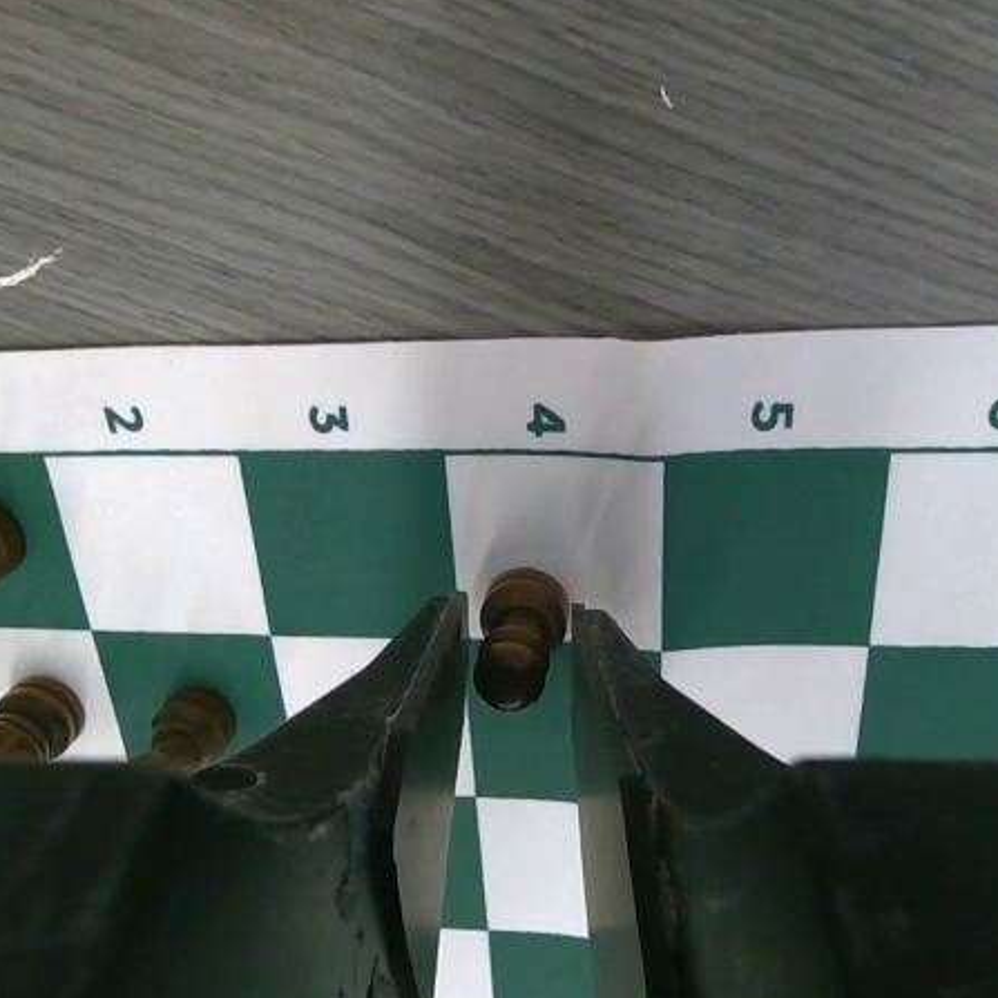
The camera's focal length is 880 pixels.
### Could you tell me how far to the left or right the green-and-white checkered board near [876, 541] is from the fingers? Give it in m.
Right by 0.061 m.

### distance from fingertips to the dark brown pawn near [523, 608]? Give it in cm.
0.3 cm.

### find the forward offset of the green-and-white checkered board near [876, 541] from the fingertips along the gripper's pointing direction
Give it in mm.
10 mm.

